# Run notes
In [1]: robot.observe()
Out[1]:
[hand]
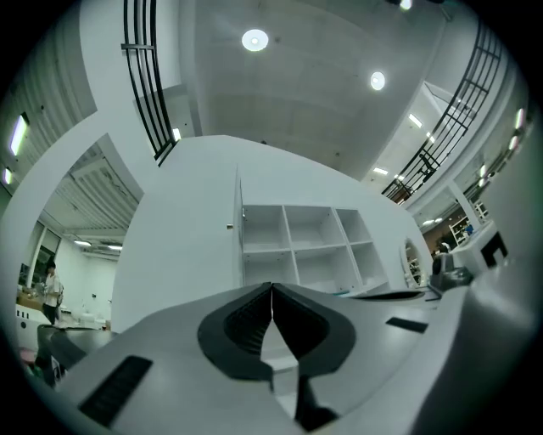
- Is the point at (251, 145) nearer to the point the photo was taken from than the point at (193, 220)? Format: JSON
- {"estimate": false}
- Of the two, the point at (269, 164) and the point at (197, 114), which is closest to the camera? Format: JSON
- {"estimate": "point at (269, 164)"}
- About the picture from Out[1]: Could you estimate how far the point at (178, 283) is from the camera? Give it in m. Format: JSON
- {"estimate_m": 0.68}
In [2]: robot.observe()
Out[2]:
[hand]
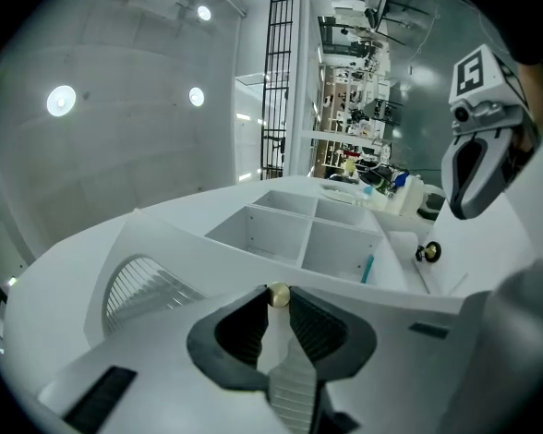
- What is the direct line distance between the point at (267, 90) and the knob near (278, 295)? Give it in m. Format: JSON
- {"estimate_m": 5.47}
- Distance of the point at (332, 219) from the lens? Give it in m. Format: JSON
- {"estimate_m": 0.77}
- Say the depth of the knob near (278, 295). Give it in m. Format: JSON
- {"estimate_m": 0.10}
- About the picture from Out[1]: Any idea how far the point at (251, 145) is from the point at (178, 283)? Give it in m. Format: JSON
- {"estimate_m": 2.00}
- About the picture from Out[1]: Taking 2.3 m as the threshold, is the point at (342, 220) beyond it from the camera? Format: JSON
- {"estimate": false}
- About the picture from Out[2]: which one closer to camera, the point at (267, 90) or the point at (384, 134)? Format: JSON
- {"estimate": "point at (384, 134)"}
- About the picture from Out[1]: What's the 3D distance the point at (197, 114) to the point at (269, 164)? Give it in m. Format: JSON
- {"estimate_m": 2.74}
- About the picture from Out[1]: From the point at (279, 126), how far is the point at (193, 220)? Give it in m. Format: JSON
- {"estimate_m": 3.86}
